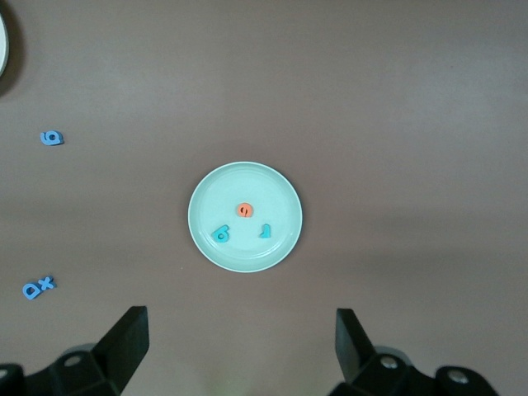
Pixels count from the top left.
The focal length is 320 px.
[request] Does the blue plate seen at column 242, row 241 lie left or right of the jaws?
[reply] Left.
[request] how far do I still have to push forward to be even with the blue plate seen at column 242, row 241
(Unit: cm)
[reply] Roughly 41.7 centimetres.
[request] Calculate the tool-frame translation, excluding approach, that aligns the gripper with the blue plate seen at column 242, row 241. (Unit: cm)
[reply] Left 2.8 centimetres and down 6.6 centimetres.
